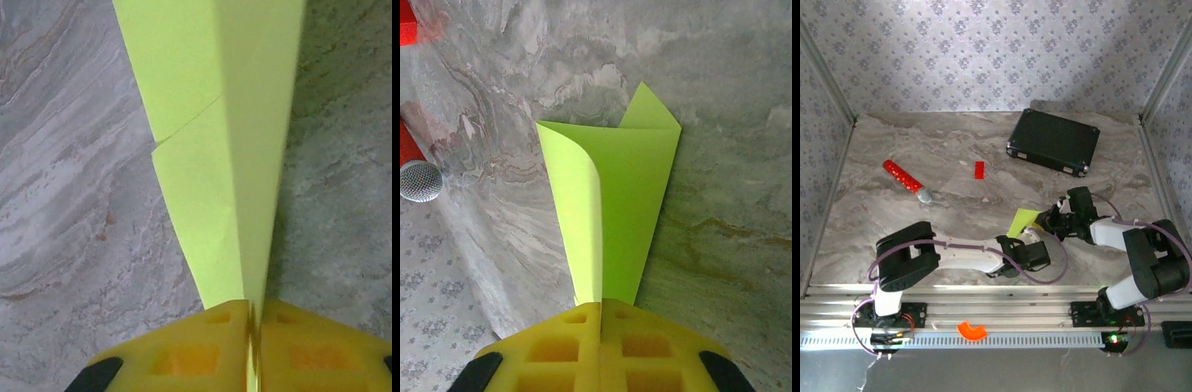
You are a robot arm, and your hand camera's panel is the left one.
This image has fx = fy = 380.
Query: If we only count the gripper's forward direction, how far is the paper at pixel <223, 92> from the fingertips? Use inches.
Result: About 1.5 inches, forward only.
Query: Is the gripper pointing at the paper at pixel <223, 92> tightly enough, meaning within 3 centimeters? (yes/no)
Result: no
